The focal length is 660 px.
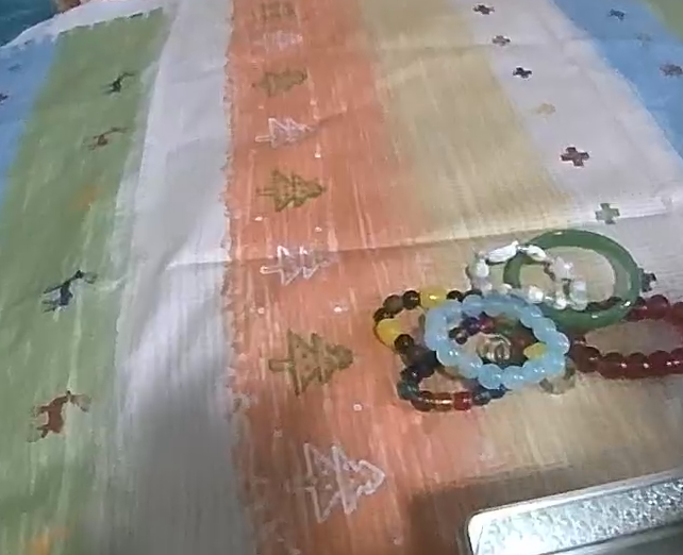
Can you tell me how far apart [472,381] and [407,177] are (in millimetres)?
160

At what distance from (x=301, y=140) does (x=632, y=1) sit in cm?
42.4

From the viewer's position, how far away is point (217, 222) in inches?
15.65

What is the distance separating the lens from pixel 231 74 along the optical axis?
1.702 feet

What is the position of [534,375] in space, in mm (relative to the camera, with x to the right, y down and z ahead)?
(90, 45, 294)

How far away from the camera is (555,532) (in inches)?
8.72

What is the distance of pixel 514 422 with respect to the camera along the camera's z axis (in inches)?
11.53

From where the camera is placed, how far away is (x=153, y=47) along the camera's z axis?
57.2cm

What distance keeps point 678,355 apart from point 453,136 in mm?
217

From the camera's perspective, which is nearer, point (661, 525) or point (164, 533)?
point (661, 525)

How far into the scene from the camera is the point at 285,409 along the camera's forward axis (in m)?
0.303

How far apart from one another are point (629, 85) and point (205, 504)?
44.9 cm

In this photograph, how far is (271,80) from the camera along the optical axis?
50.8cm

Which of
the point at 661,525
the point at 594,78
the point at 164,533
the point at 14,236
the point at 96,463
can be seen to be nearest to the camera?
the point at 661,525

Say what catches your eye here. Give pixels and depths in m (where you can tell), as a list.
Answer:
- striped cloth (96, 352): 0.338 m
- light blue bead bracelet (495, 354)
- green bangle (571, 274)
- multicolour bead bracelet (415, 352)
- dark red bead bracelet (649, 347)

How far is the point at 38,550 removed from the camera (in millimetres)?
261

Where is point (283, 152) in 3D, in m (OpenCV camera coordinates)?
(-0.040, -0.086, 0.442)

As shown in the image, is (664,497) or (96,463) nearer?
(664,497)
